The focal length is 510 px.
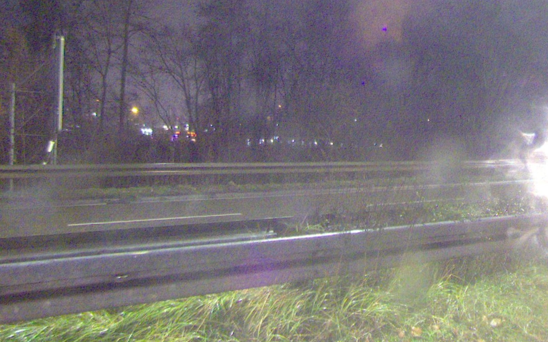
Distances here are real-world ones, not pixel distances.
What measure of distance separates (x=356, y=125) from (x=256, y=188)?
8.74 m

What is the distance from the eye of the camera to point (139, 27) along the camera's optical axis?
42692mm

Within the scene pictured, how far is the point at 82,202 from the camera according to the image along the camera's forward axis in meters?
12.1

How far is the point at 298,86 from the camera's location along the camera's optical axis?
23366mm

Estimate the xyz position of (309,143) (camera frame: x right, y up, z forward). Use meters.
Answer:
(1.54, 1.17, 21.85)

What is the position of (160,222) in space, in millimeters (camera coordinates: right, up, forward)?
(-1746, -770, 8404)

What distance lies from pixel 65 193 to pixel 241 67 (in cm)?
2888

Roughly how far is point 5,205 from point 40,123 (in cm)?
252

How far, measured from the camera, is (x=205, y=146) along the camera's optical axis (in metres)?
17.6

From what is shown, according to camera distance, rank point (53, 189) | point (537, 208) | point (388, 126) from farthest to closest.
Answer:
1. point (388, 126)
2. point (53, 189)
3. point (537, 208)

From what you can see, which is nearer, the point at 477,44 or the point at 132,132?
the point at 132,132

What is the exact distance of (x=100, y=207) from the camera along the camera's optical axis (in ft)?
35.0

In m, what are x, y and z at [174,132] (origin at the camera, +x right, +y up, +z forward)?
(-3.35, 1.30, 18.04)

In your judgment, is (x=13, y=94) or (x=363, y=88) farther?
(x=363, y=88)

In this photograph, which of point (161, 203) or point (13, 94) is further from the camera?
point (13, 94)

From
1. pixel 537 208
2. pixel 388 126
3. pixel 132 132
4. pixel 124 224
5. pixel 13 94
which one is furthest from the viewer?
pixel 388 126

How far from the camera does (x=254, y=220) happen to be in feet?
28.7

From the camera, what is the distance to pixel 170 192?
44.0 feet

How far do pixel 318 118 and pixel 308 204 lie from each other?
21.3 meters

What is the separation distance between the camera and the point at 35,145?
44.8 ft

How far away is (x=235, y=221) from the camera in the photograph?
28.0 feet

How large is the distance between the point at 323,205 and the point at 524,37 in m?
23.4

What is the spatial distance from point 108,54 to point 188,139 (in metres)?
23.2
